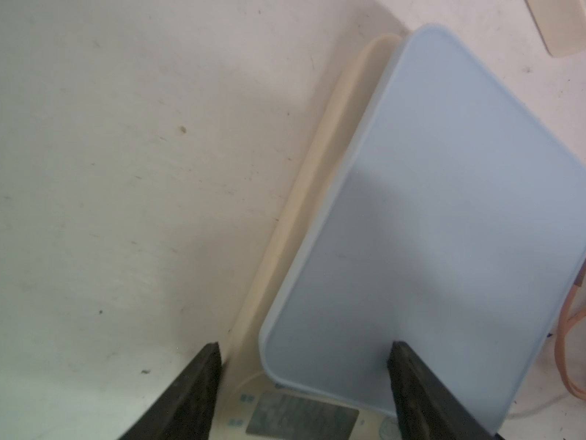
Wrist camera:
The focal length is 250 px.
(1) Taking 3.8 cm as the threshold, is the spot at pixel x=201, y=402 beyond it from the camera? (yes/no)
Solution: Yes.
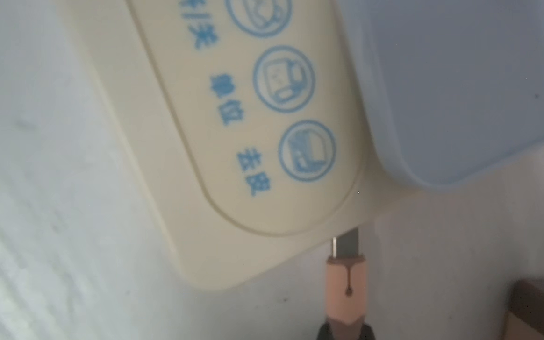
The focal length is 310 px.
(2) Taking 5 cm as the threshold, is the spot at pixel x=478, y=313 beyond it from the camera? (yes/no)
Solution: Yes.
